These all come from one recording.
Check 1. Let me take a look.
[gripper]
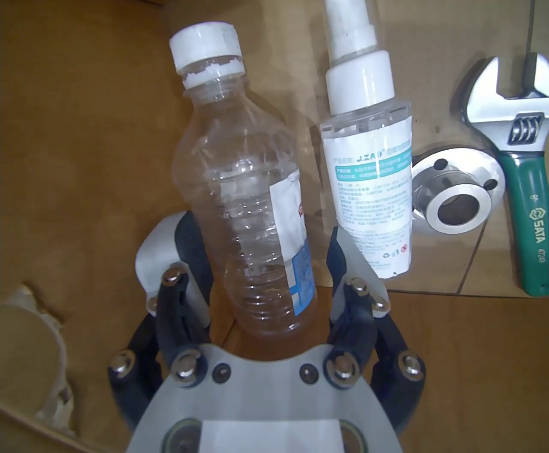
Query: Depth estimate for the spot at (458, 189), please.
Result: 11.4 cm
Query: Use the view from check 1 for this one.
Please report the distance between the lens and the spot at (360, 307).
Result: 8.1 cm
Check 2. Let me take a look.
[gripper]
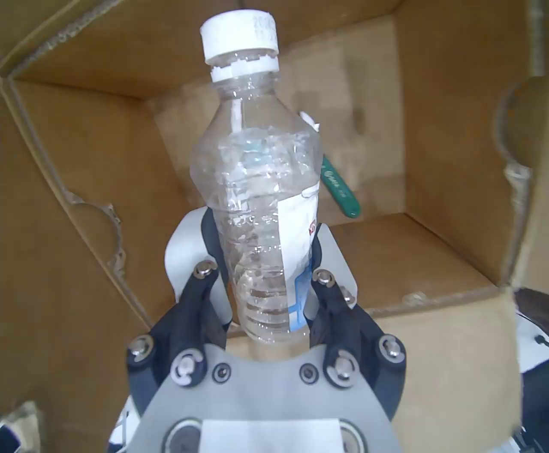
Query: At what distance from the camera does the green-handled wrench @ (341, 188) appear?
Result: 25.1 cm
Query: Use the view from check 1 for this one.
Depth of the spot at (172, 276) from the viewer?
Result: 8.8 cm
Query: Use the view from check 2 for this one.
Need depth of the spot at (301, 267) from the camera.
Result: 11.7 cm
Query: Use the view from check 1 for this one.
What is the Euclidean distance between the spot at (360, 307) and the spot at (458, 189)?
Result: 9.8 cm
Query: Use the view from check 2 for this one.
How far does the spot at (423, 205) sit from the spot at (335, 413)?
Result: 25.2 cm
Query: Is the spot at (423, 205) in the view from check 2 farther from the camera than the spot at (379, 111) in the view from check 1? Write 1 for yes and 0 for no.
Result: 1
